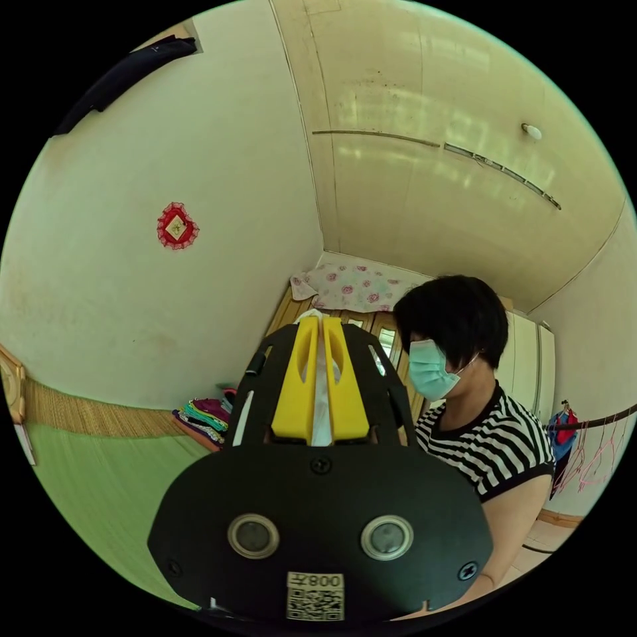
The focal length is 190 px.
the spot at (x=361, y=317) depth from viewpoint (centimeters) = 255.7
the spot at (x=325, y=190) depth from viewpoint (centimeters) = 249.6
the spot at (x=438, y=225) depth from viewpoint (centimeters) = 216.3
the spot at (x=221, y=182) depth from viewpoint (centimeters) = 118.4
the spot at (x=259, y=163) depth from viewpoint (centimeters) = 143.4
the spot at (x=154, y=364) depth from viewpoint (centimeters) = 111.1
